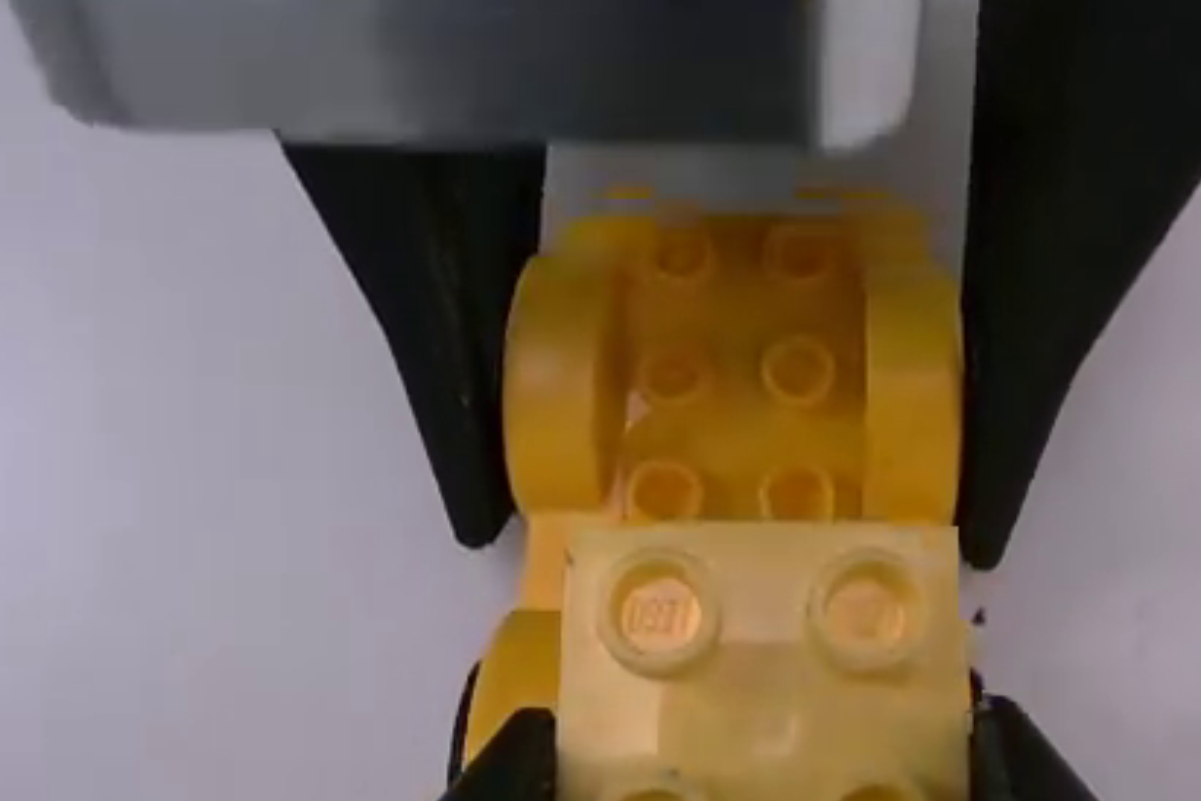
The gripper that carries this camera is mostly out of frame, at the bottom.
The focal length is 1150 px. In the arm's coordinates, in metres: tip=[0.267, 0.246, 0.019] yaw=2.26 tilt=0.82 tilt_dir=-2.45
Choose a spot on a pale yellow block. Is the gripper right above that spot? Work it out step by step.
Pale yellow block: pixel (767, 761)
Going straight down, the gripper lands at: (759, 772)
Offset right in the picture: about 0.001 m
Offset up in the picture: about 0.001 m
Picture right, in the arm's axes = (cos(yaw), sin(yaw)) = (cos(2.26), sin(2.26)) = (-0.636, 0.772)
Picture up, in the arm's axes = (-sin(yaw), cos(yaw)) = (-0.772, -0.636)
Move = offset right * picture right + offset up * picture up = 0.001 * (-0.636, 0.772) + 0.001 * (-0.772, -0.636) = (-0.001, 0.000) m
Target = tip + move = (0.267, 0.246) + (-0.001, 0.000) = (0.266, 0.246) m
Distance to move = sqrt((-0.001)^2 + 0.000^2) = 0.001 m
Lined up (within 0.02 m)? 0.001 < 0.02, so yes
